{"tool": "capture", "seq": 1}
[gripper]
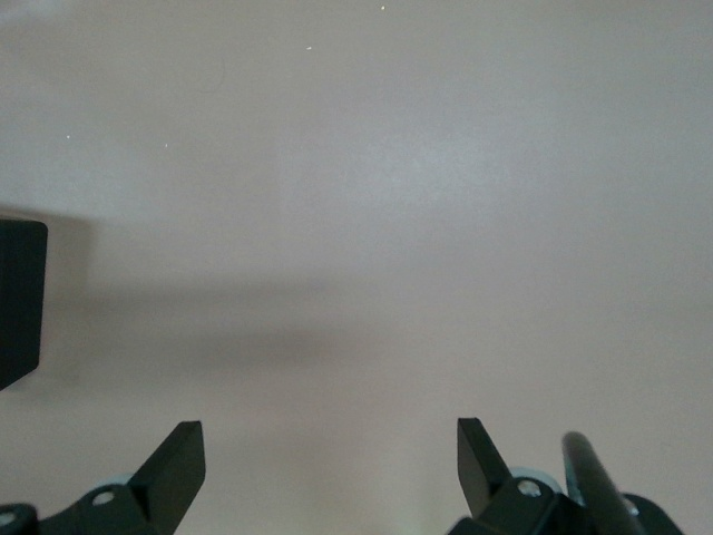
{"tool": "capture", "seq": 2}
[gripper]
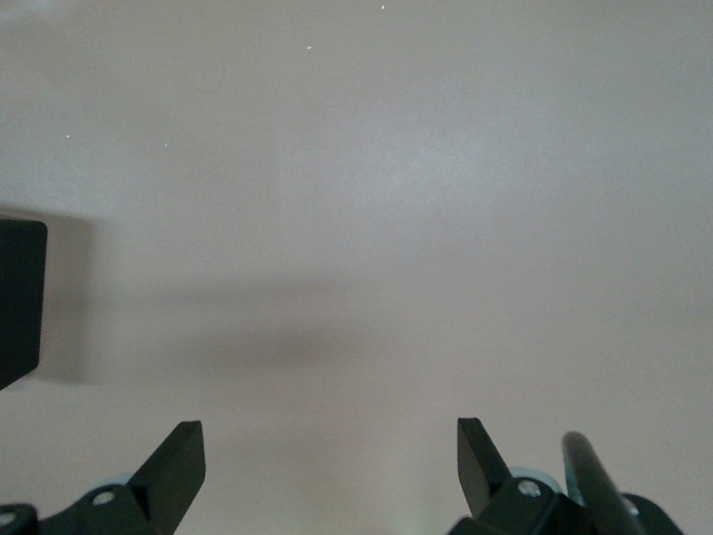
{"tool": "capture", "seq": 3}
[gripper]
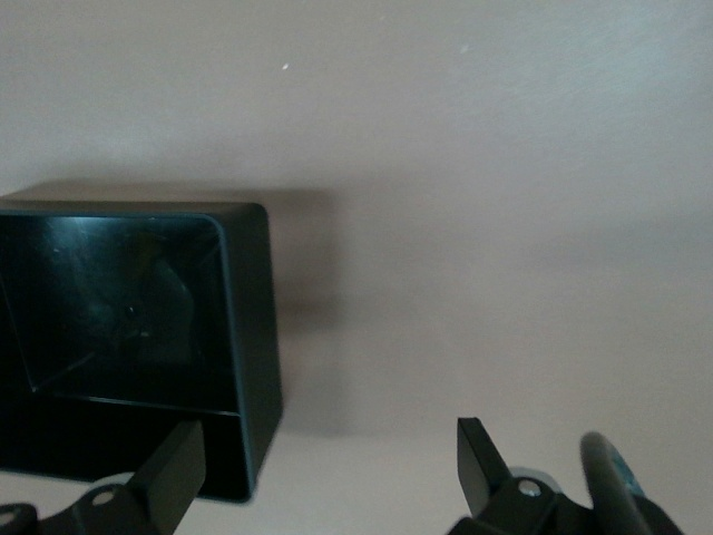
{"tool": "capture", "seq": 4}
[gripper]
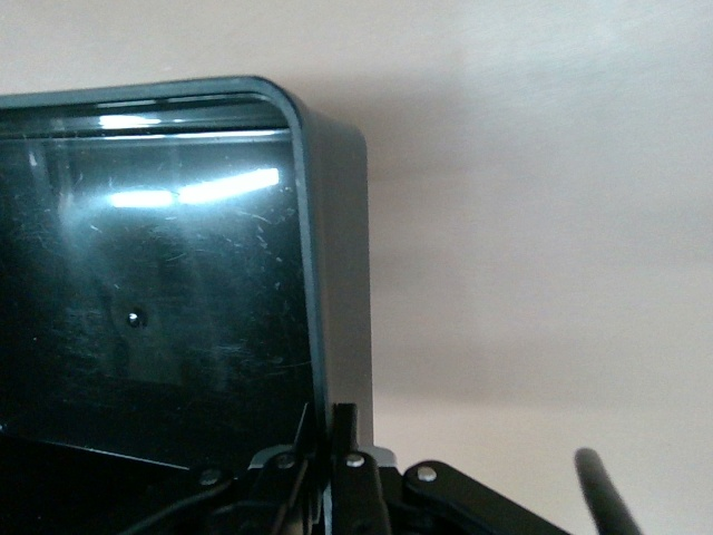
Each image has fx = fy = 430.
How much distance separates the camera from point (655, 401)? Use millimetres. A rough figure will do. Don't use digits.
Three hundred forty-two millimetres.
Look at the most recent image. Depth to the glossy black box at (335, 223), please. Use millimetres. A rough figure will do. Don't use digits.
One hundred thirty-nine millimetres.
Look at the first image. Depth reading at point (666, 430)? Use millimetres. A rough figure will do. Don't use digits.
Six hundred sixty-two millimetres.
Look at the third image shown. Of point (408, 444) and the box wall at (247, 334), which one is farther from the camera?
Point (408, 444).
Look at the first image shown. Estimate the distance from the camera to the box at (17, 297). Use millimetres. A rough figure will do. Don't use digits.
Five hundred seventy-three millimetres.
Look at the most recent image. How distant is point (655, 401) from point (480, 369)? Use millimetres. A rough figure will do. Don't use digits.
One hundred thirty-eight millimetres.
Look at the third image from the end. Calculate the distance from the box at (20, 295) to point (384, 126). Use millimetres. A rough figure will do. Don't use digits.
Five hundred fifty-one millimetres.
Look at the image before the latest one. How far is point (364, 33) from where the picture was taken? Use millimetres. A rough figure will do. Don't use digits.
Three hundred twenty-six millimetres.
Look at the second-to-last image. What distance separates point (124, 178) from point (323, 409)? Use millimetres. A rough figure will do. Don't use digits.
Two hundred ninety-two millimetres.
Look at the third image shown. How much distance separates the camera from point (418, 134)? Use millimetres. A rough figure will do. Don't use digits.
Three hundred forty millimetres.
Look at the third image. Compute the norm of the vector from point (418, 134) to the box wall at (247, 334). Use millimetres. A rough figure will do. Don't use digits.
Two hundred three millimetres.
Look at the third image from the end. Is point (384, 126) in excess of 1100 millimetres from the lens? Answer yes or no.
No.
